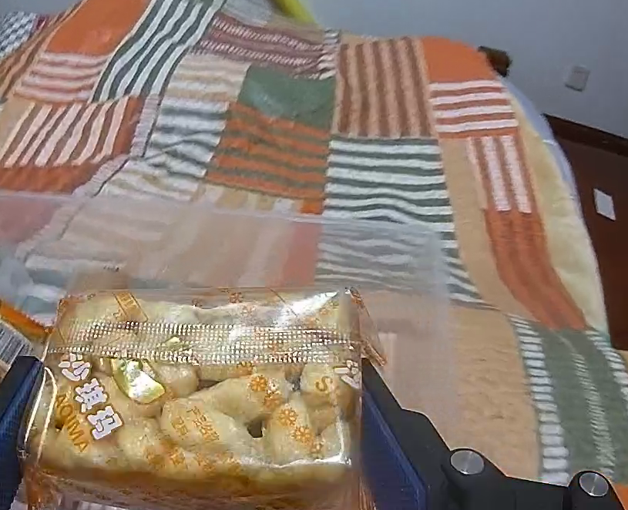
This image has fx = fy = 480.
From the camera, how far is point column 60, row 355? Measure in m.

About 0.092 metres from the camera.

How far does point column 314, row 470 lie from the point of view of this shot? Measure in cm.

8.6 centimetres from the camera.

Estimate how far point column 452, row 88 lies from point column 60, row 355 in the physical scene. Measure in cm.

57.4 centimetres or so.

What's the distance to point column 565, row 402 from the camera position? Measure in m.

Estimated at 0.224 metres.

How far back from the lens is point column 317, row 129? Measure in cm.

Point column 317, row 129 sits about 52.2 centimetres away.

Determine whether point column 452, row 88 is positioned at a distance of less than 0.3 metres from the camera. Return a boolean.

false

